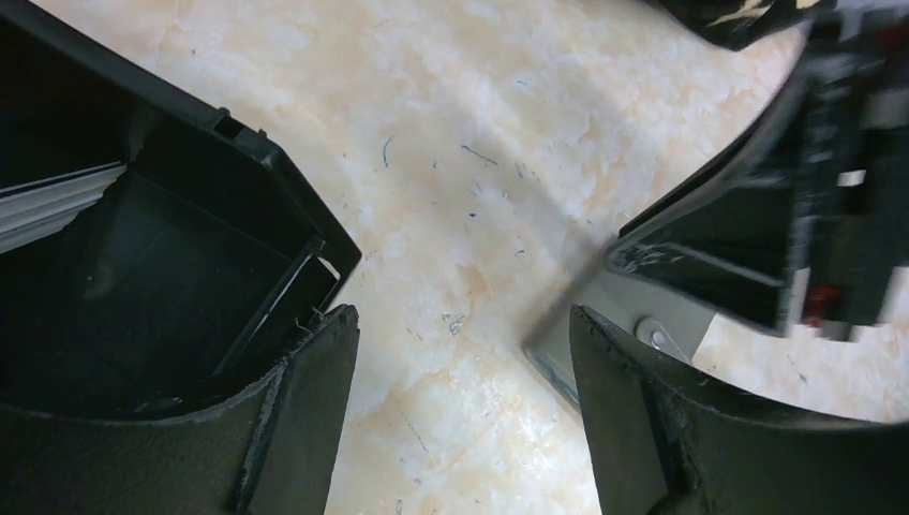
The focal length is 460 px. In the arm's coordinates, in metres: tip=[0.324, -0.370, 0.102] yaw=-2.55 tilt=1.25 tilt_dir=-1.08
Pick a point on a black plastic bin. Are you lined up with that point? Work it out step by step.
Black plastic bin: pixel (181, 254)
Where the gripper would land if lowered vertically: (409, 357)
Gap right in the picture ≈ -0.107 m
Gap up in the picture ≈ 0.038 m
Picture right, in the arm's axes = (cos(yaw), sin(yaw)) = (cos(-2.55), sin(-2.55)) = (-0.830, -0.558)
Picture up, in the arm's axes = (-sin(yaw), cos(yaw)) = (0.558, -0.830)
Move = gap right × picture right + gap up × picture up = -0.107 × (-0.830, -0.558) + 0.038 × (0.558, -0.830) = (0.110, 0.028) m
New position = tip + move = (0.324, -0.370) + (0.110, 0.028) = (0.434, -0.342) m
Length of the move = √(0.110² + 0.028²) = 0.114 m
Lined up (within 0.02 m)? 0.114 ≥ 0.02, so no
